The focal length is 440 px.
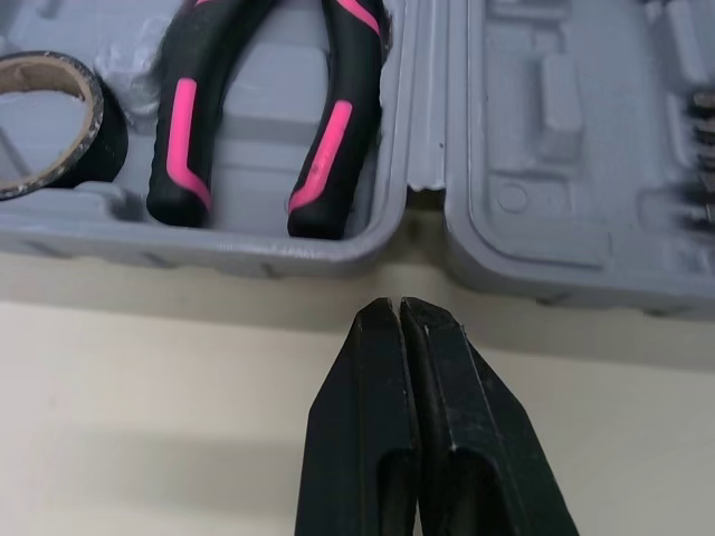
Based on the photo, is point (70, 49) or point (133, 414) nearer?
point (133, 414)

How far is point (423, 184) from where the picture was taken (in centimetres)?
9.1

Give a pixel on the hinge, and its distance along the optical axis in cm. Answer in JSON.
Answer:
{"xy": [416, 184], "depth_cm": 9.1}

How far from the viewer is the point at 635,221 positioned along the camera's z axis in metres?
0.102

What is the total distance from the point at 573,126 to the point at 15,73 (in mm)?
138

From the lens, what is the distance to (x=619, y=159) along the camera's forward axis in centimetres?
10.6

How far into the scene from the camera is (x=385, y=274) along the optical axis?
0.103 m

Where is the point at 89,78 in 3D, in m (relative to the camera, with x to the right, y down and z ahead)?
(-0.066, -0.047, 0.106)

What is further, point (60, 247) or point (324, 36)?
point (324, 36)

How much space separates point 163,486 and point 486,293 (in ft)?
0.260

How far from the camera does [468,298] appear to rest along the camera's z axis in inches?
3.95

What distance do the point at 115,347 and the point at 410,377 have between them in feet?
0.215

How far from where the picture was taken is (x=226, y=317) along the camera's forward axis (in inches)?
3.86

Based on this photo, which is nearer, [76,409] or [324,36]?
[76,409]

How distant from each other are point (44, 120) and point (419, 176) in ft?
0.306

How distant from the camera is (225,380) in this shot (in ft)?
0.307

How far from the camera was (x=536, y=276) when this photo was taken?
0.082m

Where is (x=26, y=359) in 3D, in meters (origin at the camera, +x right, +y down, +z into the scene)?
(-0.072, 0.019, 0.094)
